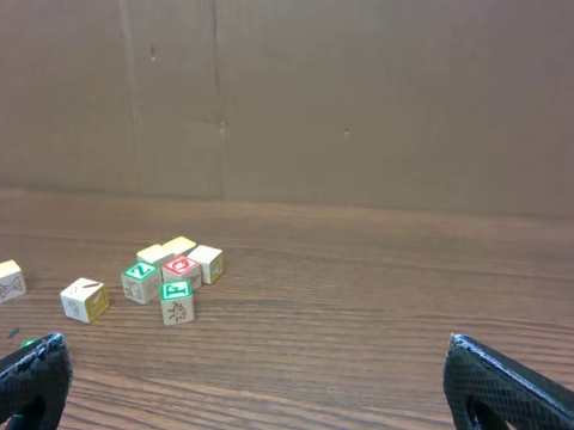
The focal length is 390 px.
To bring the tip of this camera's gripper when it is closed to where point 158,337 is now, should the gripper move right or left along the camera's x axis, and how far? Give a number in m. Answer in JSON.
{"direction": "left", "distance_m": 0.113}

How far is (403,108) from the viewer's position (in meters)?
0.553

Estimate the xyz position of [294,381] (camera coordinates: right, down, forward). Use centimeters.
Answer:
(0.6, 13.7, 31.9)

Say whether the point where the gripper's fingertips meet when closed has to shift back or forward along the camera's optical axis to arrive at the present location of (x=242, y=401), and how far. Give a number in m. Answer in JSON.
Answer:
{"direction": "forward", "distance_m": 0.204}

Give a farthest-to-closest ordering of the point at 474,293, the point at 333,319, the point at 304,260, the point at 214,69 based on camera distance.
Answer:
the point at 214,69 > the point at 304,260 > the point at 474,293 > the point at 333,319

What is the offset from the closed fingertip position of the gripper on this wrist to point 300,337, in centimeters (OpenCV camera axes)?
(2.0, 8.0, 27.0)

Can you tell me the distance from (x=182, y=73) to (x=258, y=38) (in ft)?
0.409

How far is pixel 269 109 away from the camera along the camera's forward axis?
572 mm

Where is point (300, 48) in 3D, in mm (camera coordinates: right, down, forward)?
(18, -229, 533)

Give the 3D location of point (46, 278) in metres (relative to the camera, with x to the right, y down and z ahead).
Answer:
(-0.282, 0.075, 0.430)

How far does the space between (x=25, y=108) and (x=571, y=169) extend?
84.3 cm

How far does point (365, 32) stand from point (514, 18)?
178 millimetres

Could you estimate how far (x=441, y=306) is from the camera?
16.24 inches

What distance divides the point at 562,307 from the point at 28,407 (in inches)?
18.91

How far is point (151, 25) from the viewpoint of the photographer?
539 mm

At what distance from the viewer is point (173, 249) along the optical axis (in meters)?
0.443

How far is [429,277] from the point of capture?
459 millimetres

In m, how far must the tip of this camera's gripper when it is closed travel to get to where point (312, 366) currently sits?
0.259

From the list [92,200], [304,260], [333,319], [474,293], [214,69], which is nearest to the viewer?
[333,319]

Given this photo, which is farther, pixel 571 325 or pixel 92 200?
pixel 92 200

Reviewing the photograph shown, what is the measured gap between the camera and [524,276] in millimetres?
465

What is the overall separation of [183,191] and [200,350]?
0.358 m

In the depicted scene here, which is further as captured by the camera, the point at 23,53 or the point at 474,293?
the point at 23,53

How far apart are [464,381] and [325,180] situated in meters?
0.530

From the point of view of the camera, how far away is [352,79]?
54.4 centimetres

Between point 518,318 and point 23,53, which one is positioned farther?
point 23,53

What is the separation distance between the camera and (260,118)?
580 millimetres
